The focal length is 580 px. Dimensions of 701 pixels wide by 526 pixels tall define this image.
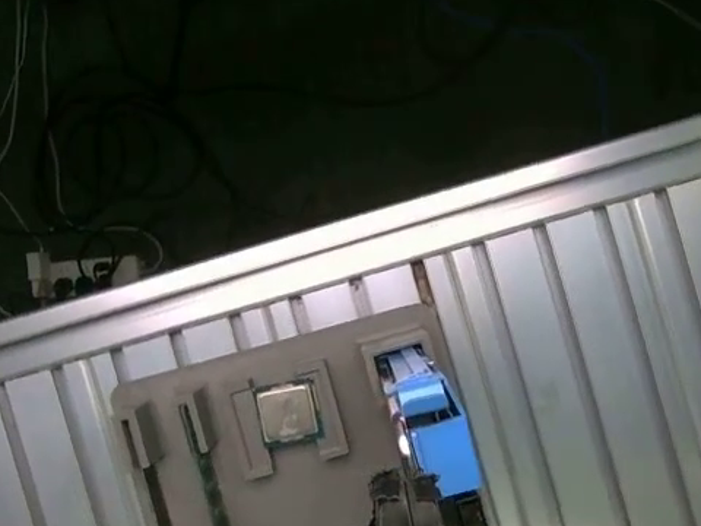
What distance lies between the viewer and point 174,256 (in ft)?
3.91

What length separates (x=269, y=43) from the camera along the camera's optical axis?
3.911ft

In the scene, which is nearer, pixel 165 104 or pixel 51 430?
pixel 51 430

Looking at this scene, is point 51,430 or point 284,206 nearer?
point 51,430

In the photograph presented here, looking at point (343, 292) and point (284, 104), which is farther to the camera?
point (284, 104)

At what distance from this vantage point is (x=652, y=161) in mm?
360

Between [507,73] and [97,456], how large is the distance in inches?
42.75

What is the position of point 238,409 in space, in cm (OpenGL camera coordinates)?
(-6.7, -8.9, -34.6)

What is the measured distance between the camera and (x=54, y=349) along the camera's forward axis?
0.36 m

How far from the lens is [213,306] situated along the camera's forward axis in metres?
0.36

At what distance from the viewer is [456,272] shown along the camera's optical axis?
14.24 inches

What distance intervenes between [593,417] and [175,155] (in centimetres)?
103.2

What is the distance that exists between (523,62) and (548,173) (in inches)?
36.65

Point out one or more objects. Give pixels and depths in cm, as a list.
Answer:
- table (644, 287): 36.0 cm
- grey fixture plate (322, 347): 35.4 cm

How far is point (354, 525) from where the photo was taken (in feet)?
1.15

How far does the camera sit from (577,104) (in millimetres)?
1190

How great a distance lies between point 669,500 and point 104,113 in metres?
1.20

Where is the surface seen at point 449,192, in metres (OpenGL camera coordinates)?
(0.061, 0.044, -0.362)
